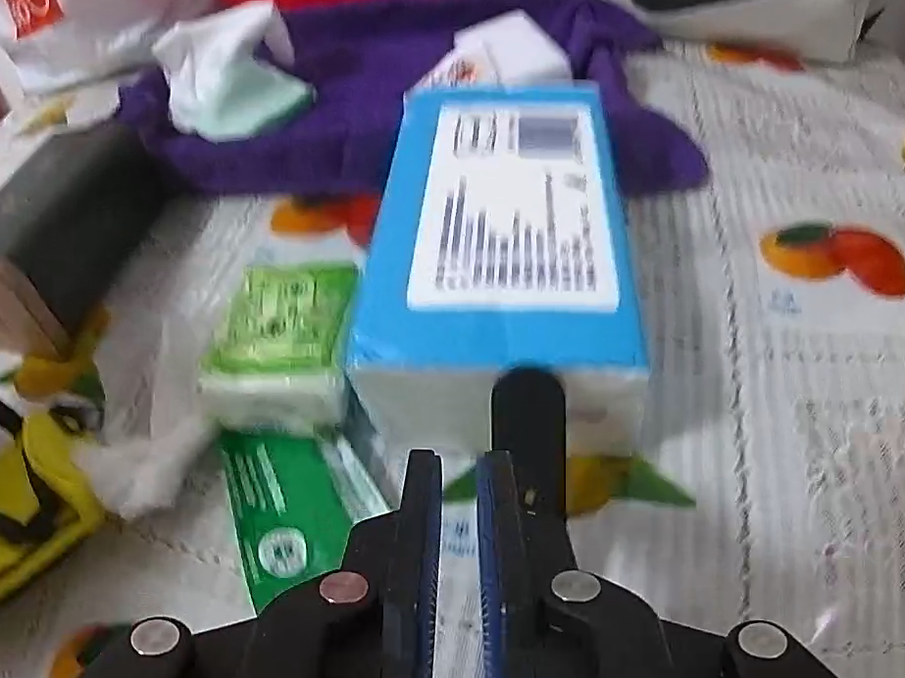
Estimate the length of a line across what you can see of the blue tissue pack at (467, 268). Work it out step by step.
Physical size ≈ 8.5 cm
Endpoints: (366, 267), (631, 271)
Size in the image = √((631 - 366)² + (271 - 267)²) = 265 px
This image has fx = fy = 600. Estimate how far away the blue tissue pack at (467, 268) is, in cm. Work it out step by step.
Depth = focal length × physical size / size in the image = 600 × 8.5 / 265 = 19.2 cm
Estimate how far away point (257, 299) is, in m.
0.23
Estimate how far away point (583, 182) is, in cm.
21.2
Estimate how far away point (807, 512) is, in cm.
17.6
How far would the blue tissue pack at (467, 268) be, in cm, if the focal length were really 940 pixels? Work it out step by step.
Depth = focal length × physical size / size in the image = 940 × 8.5 / 265 = 30.2 cm
